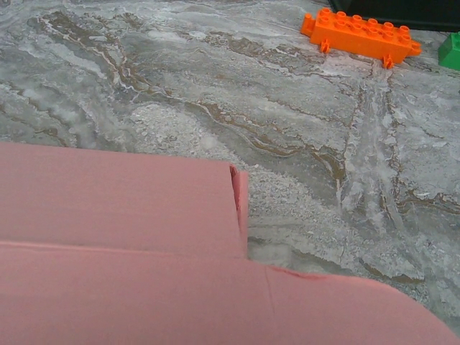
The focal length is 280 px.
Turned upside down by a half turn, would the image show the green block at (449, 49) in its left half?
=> yes
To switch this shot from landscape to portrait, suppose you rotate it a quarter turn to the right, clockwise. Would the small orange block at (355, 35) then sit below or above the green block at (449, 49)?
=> above
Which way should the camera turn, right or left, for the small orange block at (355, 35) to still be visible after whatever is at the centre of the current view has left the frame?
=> right
